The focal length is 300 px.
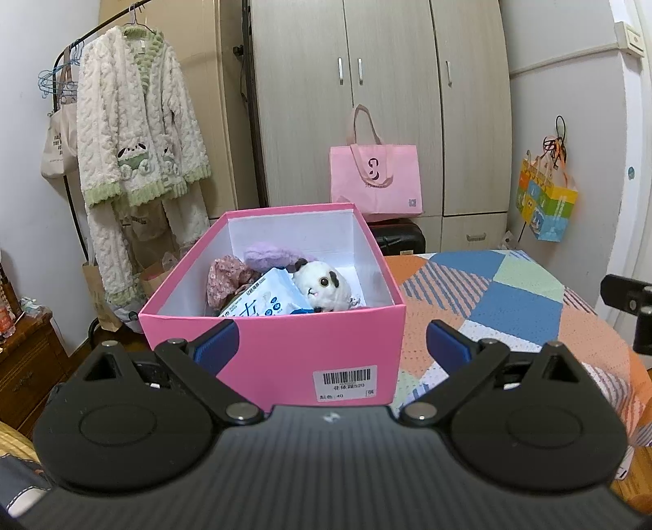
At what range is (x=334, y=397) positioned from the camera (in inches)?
9.19

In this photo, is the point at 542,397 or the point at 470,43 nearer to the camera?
the point at 542,397

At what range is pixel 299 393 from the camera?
23.0cm

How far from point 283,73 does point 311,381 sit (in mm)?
1073

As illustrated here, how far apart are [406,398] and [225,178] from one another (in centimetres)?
118.4

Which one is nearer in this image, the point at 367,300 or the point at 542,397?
the point at 542,397

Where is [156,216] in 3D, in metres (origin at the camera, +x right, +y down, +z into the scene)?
(-0.781, -0.156, 1.215)

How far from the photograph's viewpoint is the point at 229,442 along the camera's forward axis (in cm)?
4.8

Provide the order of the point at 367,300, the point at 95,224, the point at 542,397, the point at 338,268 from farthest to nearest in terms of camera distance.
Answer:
1. the point at 95,224
2. the point at 338,268
3. the point at 367,300
4. the point at 542,397

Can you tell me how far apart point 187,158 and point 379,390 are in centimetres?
108.0

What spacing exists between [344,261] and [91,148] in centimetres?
77.6

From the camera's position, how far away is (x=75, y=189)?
1022mm

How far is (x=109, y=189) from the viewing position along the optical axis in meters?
0.682

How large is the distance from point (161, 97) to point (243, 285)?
954 millimetres

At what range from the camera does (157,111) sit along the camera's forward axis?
0.868m

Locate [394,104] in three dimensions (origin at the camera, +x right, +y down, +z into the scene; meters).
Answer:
(0.243, -0.547, 1.029)

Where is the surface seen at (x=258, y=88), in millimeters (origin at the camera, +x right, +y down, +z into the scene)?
(-260, -602, 990)

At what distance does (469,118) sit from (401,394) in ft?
3.776

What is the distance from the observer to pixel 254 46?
924mm

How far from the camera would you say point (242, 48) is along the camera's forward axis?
1135 mm

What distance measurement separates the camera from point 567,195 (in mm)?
721

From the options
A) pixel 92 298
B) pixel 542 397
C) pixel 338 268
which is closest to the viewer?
pixel 542 397

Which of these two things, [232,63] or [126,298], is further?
[232,63]
